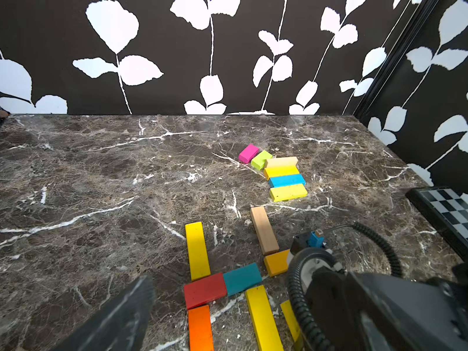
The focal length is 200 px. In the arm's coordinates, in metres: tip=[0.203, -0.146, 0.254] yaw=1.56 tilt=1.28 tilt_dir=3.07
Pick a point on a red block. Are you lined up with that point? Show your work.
Red block: pixel (207, 289)
Where the gripper would land if lowered straight down: (209, 350)
Offset right in the picture ~ -0.013 m
Offset up in the picture ~ 0.063 m
Picture right, in the arm's axes = (cos(yaw), sin(yaw)) = (cos(1.56), sin(1.56)) = (0.011, 1.000)
Picture up, in the arm's axes = (-sin(yaw), cos(yaw)) = (-1.000, 0.011)
Move = offset right * picture right + offset up * picture up = -0.013 * (0.011, 1.000) + 0.063 * (-1.000, 0.011) = (-0.063, -0.012) m
New position = tip + move = (0.203, -0.146) + (-0.063, -0.012) = (0.140, -0.158) m
Length of the move = sqrt((-0.063)**2 + (-0.012)**2) = 0.064 m
Lined up (within 0.02 m)? 0.064 >= 0.02, so no
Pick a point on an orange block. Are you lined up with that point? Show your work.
Orange block: pixel (201, 335)
Where the gripper would land if lowered straight down: (209, 350)
Offset right in the picture ~ -0.013 m
Offset up in the picture ~ 0.013 m
Picture right, in the arm's axes = (cos(yaw), sin(yaw)) = (cos(1.56), sin(1.56)) = (0.011, 1.000)
Picture up, in the arm's axes = (-sin(yaw), cos(yaw)) = (-1.000, 0.011)
Move = offset right * picture right + offset up * picture up = -0.013 * (0.011, 1.000) + 0.013 * (-1.000, 0.011) = (-0.013, -0.013) m
New position = tip + move = (0.203, -0.146) + (-0.013, -0.013) = (0.190, -0.159) m
Length of the move = sqrt((-0.013)**2 + (-0.013)**2) = 0.018 m
Lined up (within 0.02 m)? 0.018 < 0.02, so yes
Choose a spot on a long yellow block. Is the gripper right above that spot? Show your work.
Long yellow block: pixel (255, 293)
Where the gripper would land if lowered straight down: (209, 350)
Offset right in the picture ~ 0.061 m
Offset up in the picture ~ 0.063 m
Picture right, in the arm's axes = (cos(yaw), sin(yaw)) = (cos(1.56), sin(1.56)) = (0.011, 1.000)
Picture up, in the arm's axes = (-sin(yaw), cos(yaw)) = (-1.000, 0.011)
Move = offset right * picture right + offset up * picture up = 0.061 * (0.011, 1.000) + 0.063 * (-1.000, 0.011) = (-0.062, 0.062) m
New position = tip + move = (0.203, -0.146) + (-0.062, 0.062) = (0.141, -0.084) m
Length of the move = sqrt((-0.062)**2 + 0.062**2) = 0.088 m
Lined up (within 0.02 m)? 0.088 >= 0.02, so no
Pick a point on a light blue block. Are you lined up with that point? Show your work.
Light blue block: pixel (240, 279)
Where the gripper would land if lowered straight down: (209, 350)
Offset right in the picture ~ 0.036 m
Offset up in the picture ~ 0.079 m
Picture right, in the arm's axes = (cos(yaw), sin(yaw)) = (cos(1.56), sin(1.56)) = (0.011, 1.000)
Picture up, in the arm's axes = (-sin(yaw), cos(yaw)) = (-1.000, 0.011)
Move = offset right * picture right + offset up * picture up = 0.036 * (0.011, 1.000) + 0.079 * (-1.000, 0.011) = (-0.079, 0.037) m
New position = tip + move = (0.203, -0.146) + (-0.079, 0.037) = (0.124, -0.109) m
Length of the move = sqrt((-0.079)**2 + 0.037**2) = 0.087 m
Lined up (within 0.02 m)? 0.087 >= 0.02, so no
